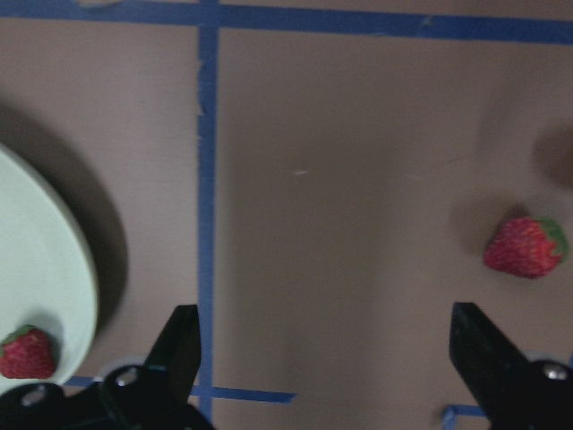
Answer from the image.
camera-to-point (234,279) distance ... 24.9 cm
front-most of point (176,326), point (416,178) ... point (176,326)
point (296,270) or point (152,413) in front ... point (152,413)
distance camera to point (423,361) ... 26.8 cm
